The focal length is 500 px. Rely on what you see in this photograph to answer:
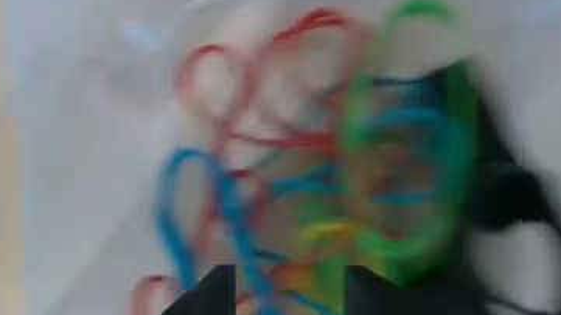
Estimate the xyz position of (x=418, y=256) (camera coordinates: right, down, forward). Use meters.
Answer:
(0.040, 0.029, 0.150)

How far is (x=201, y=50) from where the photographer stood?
0.175 metres

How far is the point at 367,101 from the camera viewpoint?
0.168 meters

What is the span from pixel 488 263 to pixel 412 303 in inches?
3.83

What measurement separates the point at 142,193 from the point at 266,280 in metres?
0.053

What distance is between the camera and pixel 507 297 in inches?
6.72

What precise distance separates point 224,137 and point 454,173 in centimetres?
7.4

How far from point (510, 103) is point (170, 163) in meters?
0.115

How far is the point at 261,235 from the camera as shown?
172mm

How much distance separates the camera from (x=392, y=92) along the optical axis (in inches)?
6.51

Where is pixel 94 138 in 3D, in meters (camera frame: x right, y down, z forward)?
(-0.066, -0.007, 0.174)

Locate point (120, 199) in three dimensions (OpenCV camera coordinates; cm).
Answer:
(-5.7, 1.5, 17.3)

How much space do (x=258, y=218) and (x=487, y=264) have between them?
7.7 cm

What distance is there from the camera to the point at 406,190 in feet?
0.532

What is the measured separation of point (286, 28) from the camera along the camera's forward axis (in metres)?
0.175

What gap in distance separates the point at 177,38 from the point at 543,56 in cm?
12.0

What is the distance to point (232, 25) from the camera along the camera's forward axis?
0.176m

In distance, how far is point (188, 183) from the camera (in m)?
0.173
